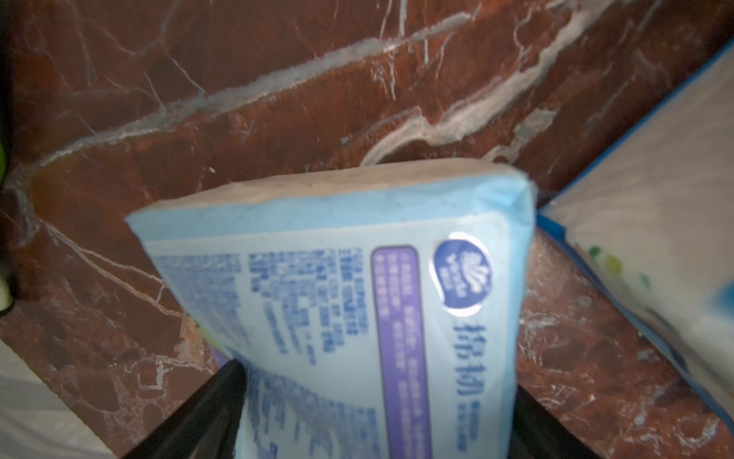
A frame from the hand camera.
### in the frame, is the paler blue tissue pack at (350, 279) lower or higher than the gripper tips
The paler blue tissue pack at (350, 279) is higher in the frame.

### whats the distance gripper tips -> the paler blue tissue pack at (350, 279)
The separation between the fingertips and the paler blue tissue pack at (350, 279) measures 56 mm.

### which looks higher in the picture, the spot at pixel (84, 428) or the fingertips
The fingertips are higher in the picture.

